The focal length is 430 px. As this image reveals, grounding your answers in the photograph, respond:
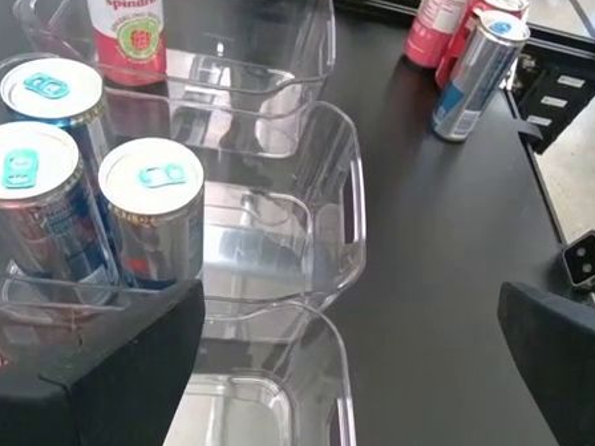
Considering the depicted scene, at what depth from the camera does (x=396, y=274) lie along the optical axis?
38.4 centimetres

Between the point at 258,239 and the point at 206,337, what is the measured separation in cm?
9.8

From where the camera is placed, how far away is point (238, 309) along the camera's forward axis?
0.248 metres

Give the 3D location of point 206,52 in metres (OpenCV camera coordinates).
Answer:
(-0.109, -0.205, 0.523)

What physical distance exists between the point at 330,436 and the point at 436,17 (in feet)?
1.689

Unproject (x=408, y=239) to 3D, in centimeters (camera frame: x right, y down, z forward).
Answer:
(10.7, 1.6, 40.9)

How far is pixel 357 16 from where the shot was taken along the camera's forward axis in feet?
2.103

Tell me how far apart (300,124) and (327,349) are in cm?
21.0

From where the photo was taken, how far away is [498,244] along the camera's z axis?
1.393 ft

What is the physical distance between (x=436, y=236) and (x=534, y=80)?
0.474 m

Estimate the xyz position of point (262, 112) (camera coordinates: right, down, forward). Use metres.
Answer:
(-0.030, -0.097, 0.381)

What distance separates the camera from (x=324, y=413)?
23.4 cm

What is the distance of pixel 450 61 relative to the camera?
0.543m

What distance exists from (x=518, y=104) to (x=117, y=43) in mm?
659

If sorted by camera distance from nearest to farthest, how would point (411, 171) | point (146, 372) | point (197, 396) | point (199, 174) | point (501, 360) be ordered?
point (146, 372)
point (199, 174)
point (197, 396)
point (501, 360)
point (411, 171)

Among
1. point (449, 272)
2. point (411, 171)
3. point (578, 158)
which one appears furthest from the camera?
point (578, 158)

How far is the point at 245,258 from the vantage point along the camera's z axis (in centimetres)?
36.7

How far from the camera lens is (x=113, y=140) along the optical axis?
28.5 centimetres

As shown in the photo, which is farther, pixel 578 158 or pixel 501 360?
pixel 578 158

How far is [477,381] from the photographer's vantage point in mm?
336

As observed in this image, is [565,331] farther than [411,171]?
No

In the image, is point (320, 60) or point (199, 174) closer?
point (199, 174)

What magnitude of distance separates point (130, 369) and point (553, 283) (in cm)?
43.8
